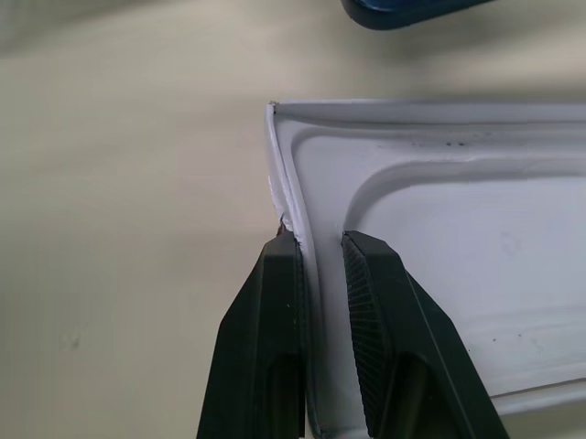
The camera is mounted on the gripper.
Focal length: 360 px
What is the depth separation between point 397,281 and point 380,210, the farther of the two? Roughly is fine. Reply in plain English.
How much farther point 380,210 is than point 397,281 from the camera: 42mm.
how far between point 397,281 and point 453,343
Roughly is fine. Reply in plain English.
A string stretched from point 397,281 to point 453,343 would measure 14mm.
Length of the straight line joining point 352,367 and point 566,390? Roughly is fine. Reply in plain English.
The real-world distance between point 352,367 and point 566,390 is approximately 57mm.
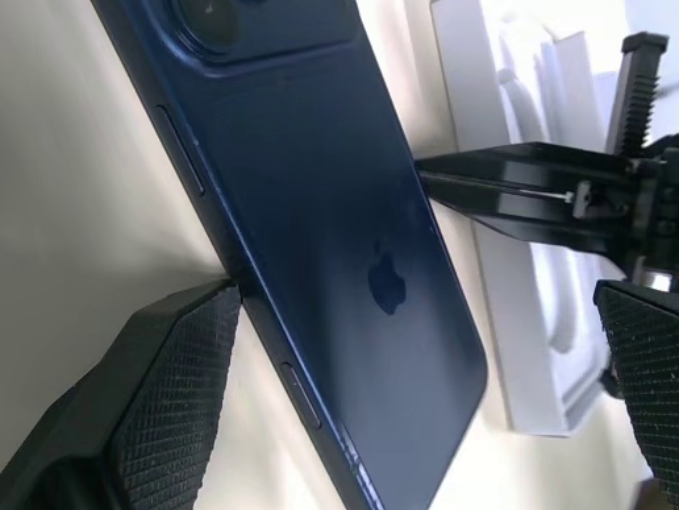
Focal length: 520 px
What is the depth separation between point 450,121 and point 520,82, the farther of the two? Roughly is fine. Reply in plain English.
How much farther point 520,82 is than point 450,121 from the camera: 39mm.
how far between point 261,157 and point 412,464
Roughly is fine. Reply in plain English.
A string stretched from point 261,157 to point 412,464 would measure 80mm.
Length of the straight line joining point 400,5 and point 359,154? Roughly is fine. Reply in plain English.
The real-world distance between point 400,5 and point 359,154 is approximately 100mm.
